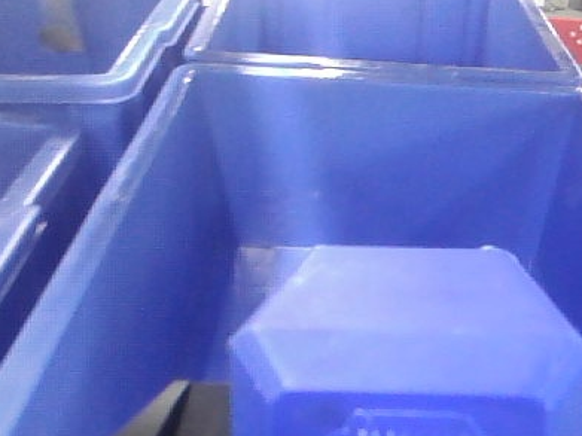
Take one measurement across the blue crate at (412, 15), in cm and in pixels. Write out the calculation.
Physical size ≈ 33.0 cm
Opposite edges: (215, 3), (549, 25)
Size in pixels = √((549 − 215)² + (25 − 3)²) = 335 px
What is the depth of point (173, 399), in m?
0.11
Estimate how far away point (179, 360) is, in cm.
53.6
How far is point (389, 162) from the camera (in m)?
0.64
